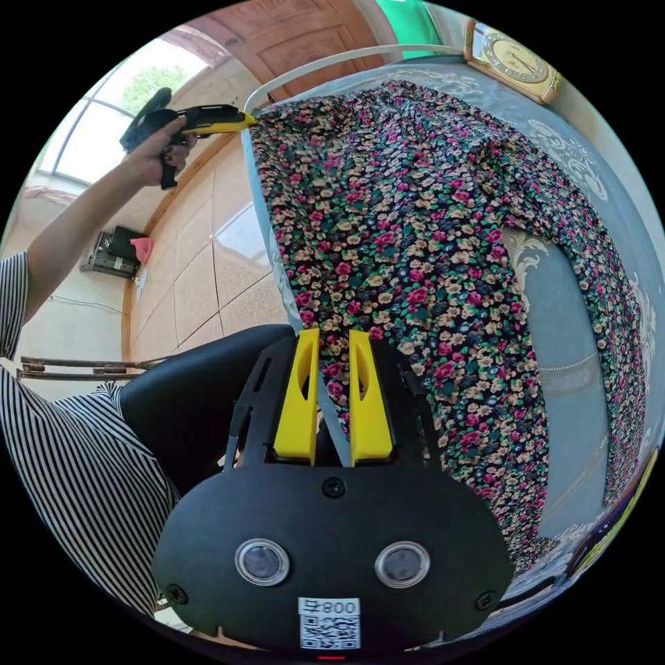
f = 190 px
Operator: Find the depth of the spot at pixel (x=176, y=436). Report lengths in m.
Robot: 0.165 metres
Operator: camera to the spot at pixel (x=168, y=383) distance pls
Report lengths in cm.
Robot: 17.9 centimetres
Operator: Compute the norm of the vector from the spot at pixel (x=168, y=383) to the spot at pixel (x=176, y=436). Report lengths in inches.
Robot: 2.5 inches
